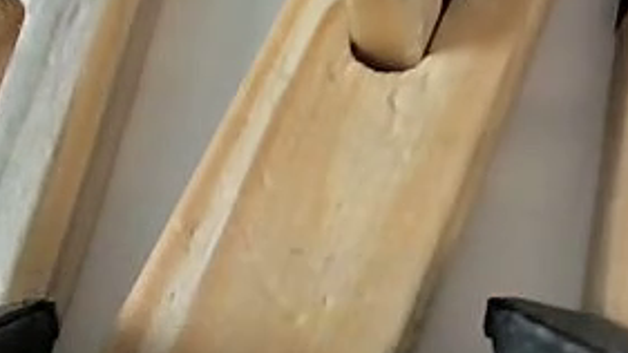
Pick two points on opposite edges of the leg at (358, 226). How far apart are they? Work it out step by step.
True size ≈ 4.0 cm
Edges: (201, 166), (445, 259)
Size in pixels = sqrt((445 - 201)^2 + (259 - 166)^2) = 261 px
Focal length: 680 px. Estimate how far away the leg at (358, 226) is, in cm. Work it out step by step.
Depth = focal length * true size / size in pixels = 680 * 4.0 / 261 = 10.4 cm
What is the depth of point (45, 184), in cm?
10.4
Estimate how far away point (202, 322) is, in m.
0.096
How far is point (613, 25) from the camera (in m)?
0.128
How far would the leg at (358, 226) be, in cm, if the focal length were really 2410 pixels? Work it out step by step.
Depth = focal length * true size / size in pixels = 2410 * 4.0 / 261 = 36.9 cm
